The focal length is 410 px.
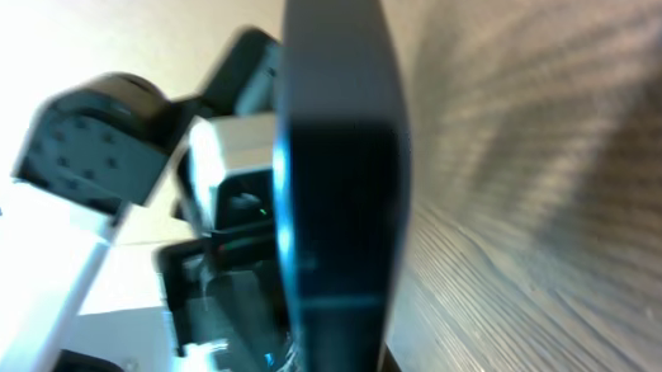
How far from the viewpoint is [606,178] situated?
137 mm

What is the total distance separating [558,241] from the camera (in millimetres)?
162

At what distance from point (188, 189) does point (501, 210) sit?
0.561 feet

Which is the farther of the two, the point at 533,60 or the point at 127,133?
the point at 127,133

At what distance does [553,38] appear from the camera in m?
0.158

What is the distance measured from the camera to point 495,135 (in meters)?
0.203

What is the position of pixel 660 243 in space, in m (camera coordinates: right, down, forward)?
(0.100, 0.017, 0.119)

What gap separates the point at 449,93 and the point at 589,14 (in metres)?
0.111

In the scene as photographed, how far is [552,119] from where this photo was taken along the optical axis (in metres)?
0.162

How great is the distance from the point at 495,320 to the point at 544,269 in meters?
0.056

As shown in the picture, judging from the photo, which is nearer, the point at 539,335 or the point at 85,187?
the point at 539,335

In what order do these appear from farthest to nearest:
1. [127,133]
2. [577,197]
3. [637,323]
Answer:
[127,133] → [577,197] → [637,323]

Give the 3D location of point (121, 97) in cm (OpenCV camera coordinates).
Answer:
(-11.3, -4.8, 22.7)

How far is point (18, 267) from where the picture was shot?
0.241m

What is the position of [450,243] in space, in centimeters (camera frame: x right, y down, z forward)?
(7.8, 3.7, 26.2)

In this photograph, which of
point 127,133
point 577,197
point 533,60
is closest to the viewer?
point 577,197

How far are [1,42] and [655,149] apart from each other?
77.3cm

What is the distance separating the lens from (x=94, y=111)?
0.708 ft

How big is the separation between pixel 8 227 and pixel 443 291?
263 mm

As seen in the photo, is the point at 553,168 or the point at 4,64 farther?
the point at 4,64

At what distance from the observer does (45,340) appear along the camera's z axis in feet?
0.855

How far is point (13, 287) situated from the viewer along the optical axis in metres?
0.245

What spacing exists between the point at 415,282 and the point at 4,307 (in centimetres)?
27.3
